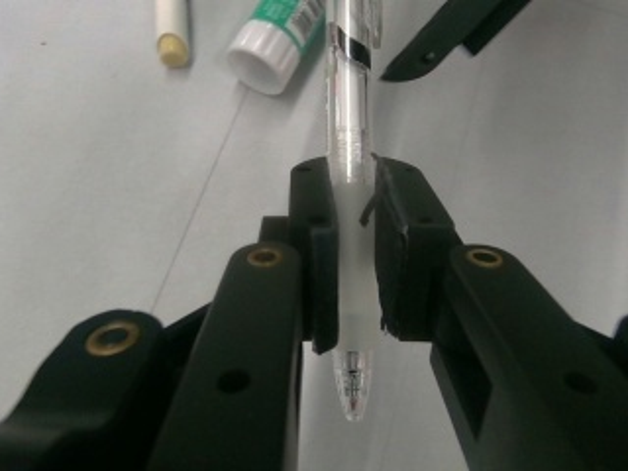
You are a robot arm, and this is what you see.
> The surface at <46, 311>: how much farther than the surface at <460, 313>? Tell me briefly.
77 mm, approximately.
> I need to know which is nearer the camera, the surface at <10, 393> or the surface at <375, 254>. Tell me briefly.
The surface at <375, 254> is in front.
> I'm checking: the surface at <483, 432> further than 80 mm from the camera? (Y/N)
N.
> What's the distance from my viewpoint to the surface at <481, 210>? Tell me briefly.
I'd say 168 mm.
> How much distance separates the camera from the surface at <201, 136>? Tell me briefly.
Somewhere near 170 mm.
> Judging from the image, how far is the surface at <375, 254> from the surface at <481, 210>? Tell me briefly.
approx 89 mm
